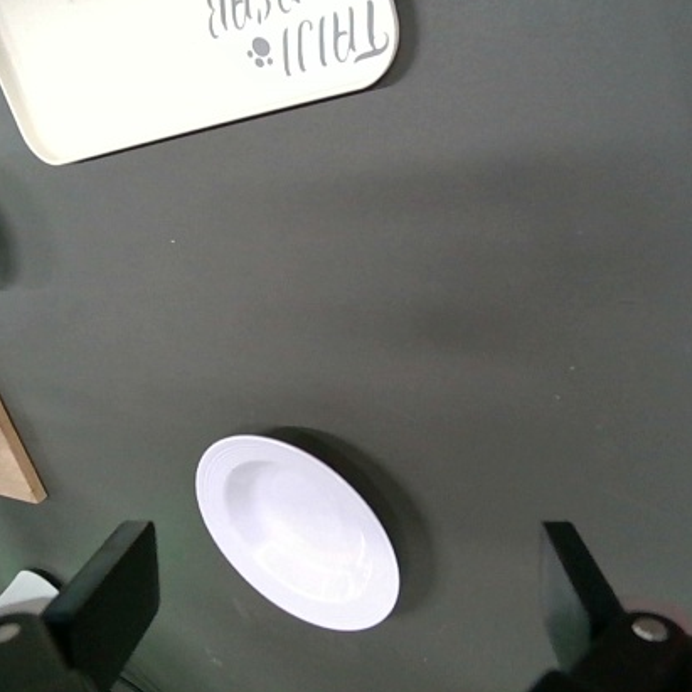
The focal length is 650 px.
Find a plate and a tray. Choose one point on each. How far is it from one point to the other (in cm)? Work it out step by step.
Plate: at (297, 531), depth ≈ 62.6 cm
Tray: at (147, 24), depth ≈ 46.5 cm
Gap across the image ≈ 42.6 cm
Depth gap = 62.6 − 46.5 = 16.1 cm
Straight-line distance = √(gap across the image² + depth gap²) = √(42.6² + 16.1²) = 45.5 cm
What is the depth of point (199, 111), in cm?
47.5
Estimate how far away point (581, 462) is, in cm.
44.9
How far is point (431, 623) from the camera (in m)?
0.60
